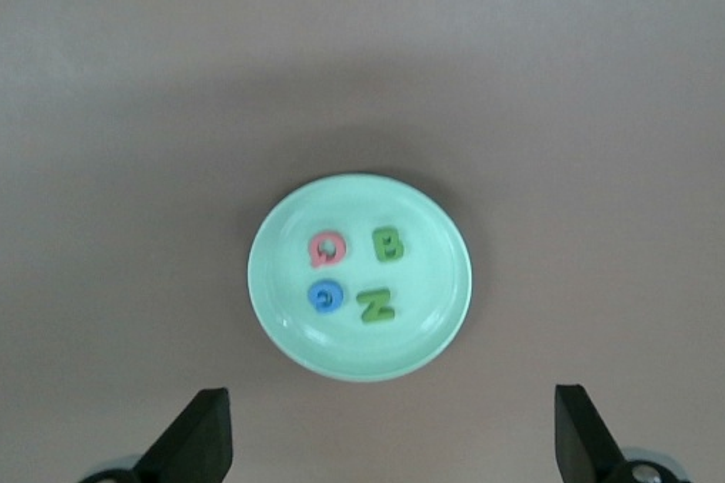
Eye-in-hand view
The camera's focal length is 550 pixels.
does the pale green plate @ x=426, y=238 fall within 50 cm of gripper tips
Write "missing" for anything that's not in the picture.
yes
